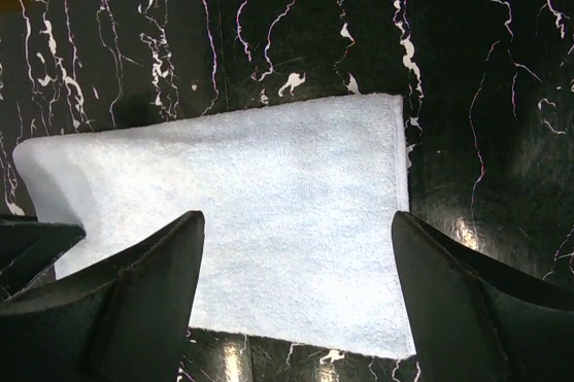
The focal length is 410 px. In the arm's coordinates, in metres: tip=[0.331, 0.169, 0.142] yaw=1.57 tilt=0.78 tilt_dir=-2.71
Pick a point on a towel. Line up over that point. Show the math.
Towel: pixel (299, 184)
Spot straight below the gripper: (372, 168)
Offset right in the picture ~ -0.053 m
Offset up in the picture ~ -0.015 m
Picture right, in the arm's axes = (cos(yaw), sin(yaw)) = (cos(1.57), sin(1.57)) = (0.001, 1.000)
Picture up, in the arm's axes = (-sin(yaw), cos(yaw)) = (-1.000, 0.001)
Move = offset right * picture right + offset up * picture up = -0.053 * (0.001, 1.000) + (-0.015) * (-1.000, 0.001) = (0.015, -0.053) m
Goal = tip + move = (0.331, 0.169) + (0.015, -0.053) = (0.346, 0.116) m
Length of the move = sqrt(0.015**2 + (-0.053)**2) = 0.055 m
Lined up to begin with (within 0.02 m)? 0.055 >= 0.02, so no
